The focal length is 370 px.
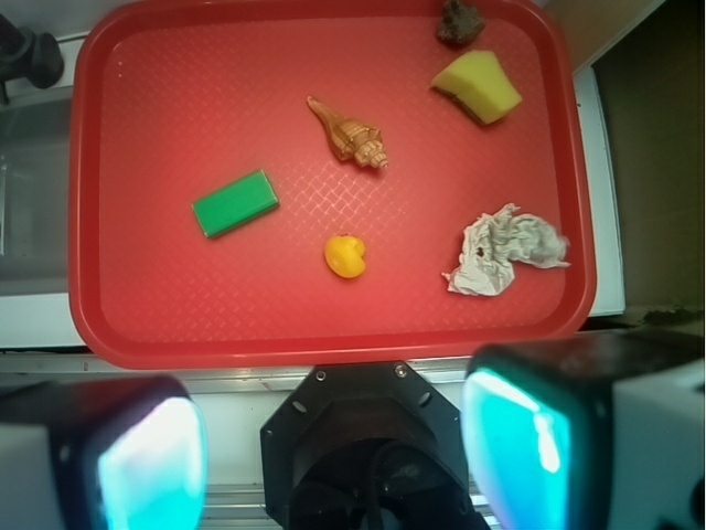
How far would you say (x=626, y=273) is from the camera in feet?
0.967

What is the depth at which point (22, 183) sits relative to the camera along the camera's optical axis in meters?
0.303

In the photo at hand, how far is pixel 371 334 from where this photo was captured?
283mm

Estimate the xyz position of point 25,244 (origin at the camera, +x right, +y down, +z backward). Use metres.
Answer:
(-0.272, -0.023, -0.300)

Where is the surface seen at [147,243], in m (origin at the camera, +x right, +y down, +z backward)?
(-0.148, -0.021, -0.283)

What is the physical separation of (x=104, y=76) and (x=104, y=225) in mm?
129

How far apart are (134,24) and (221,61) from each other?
0.085 m

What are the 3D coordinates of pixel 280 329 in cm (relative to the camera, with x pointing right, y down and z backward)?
(-4.2, 4.6, -28.2)

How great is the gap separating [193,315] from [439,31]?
307mm

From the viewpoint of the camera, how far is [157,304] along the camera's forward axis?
0.281m

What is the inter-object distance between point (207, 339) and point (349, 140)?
0.186 metres

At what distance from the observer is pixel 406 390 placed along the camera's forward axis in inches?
10.19

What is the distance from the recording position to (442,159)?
0.292 meters

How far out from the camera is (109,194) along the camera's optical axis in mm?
286

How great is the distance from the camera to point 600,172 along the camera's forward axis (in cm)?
29.8

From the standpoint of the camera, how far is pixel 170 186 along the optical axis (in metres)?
0.285

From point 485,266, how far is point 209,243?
0.210 meters

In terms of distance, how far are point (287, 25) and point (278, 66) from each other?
0.127ft

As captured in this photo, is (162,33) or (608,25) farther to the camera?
(162,33)
